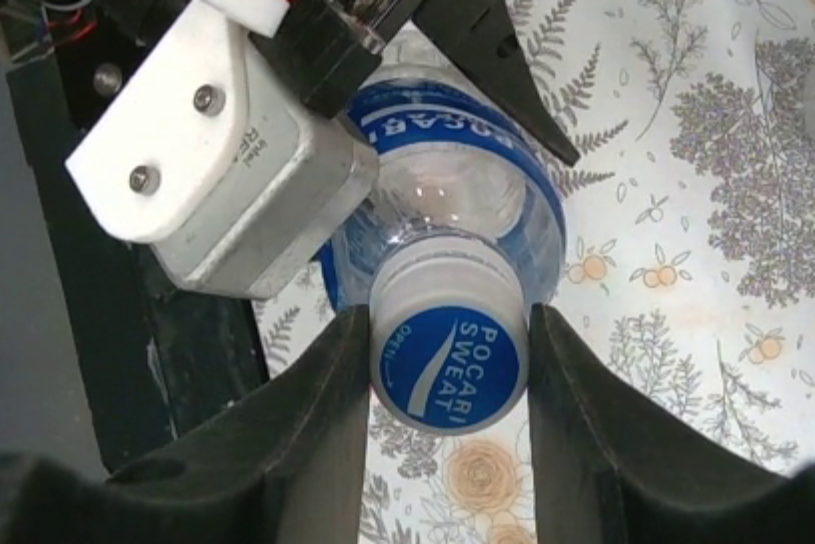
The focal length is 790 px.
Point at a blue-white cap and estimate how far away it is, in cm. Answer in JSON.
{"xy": [448, 303], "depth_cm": 13.7}
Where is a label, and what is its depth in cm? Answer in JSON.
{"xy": [448, 363], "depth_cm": 13.9}
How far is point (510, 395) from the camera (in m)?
0.14
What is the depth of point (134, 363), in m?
0.48
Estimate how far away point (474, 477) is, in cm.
42.4
